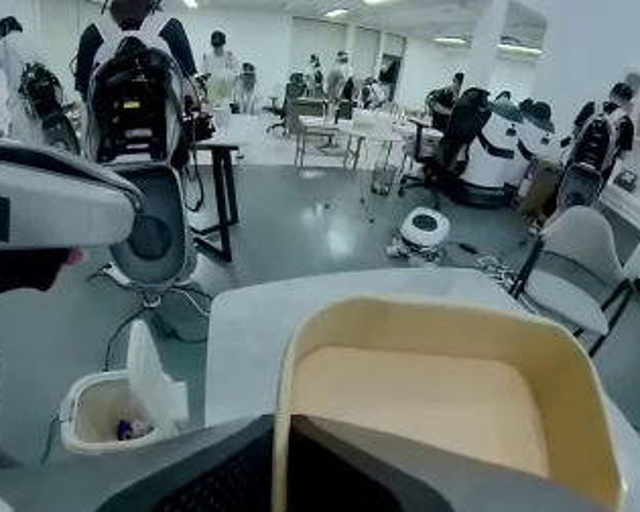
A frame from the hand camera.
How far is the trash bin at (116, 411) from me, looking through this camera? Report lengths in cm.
around 76.3 cm
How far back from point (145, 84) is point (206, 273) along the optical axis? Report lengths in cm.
around 86.8 cm
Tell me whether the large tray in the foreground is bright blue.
No, it's yellowish-beige.
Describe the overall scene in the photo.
A bright indoor workspace with white walls and a grey floor holds several people, some wearing equipment on their backs, among tables and chairs. In the foreground, an empty yellowish-beige tray sits on a light-coloured table. An open white bin stands on the floor to the left, and cables run across the floor.
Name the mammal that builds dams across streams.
The beaver.
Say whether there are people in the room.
Yes, several people are standing around the room.
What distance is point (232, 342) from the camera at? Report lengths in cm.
around 43.0 cm
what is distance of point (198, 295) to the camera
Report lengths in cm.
around 149.2 cm
